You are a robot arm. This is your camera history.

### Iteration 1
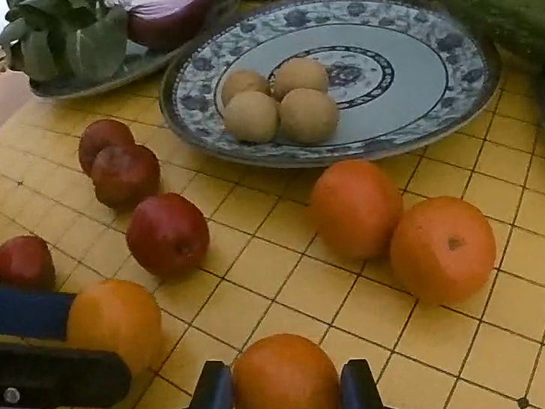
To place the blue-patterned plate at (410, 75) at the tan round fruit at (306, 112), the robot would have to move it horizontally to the left in the image.

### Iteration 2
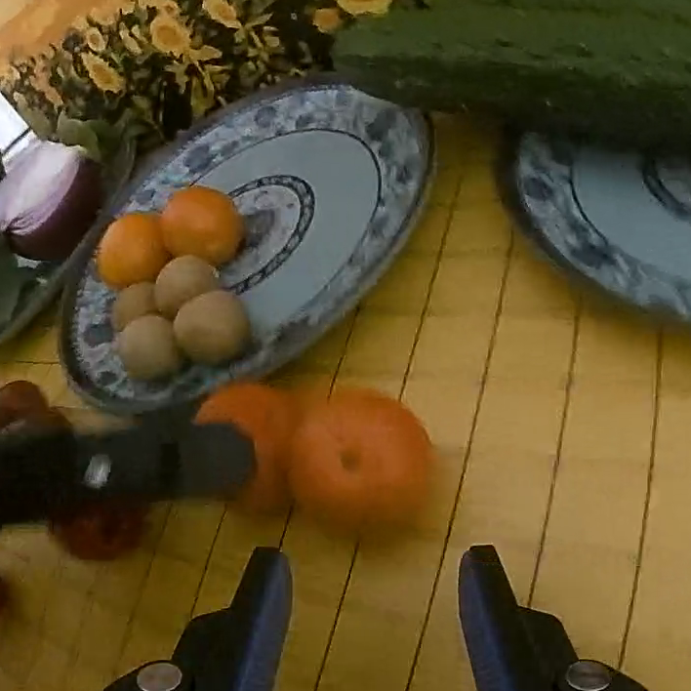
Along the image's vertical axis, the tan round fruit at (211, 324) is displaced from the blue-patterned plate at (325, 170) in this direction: down.
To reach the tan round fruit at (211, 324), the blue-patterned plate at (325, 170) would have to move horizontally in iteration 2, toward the left.
